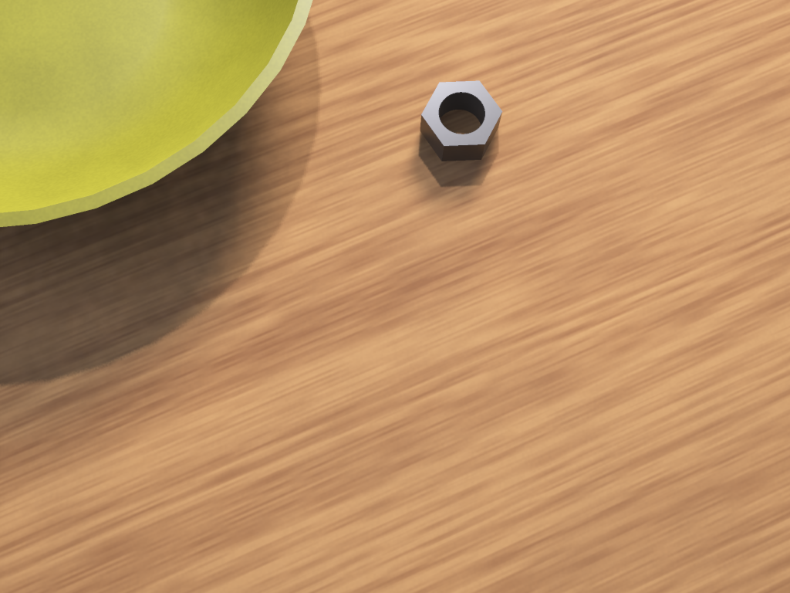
What's the range from the camera to the spot at <320, 459>? Roughly is fine.
21 centimeters
Please report the distance between the lens and the nut at <464, 100>. Roughly is fine.
23 centimeters
I need the actual distance from the spot at <234, 41> to the nut at <464, 100>, not the on-screen one. Roughly is fine.
5 centimeters
Depth reading at the spot at <59, 35>? Roughly is fine.
24 centimeters
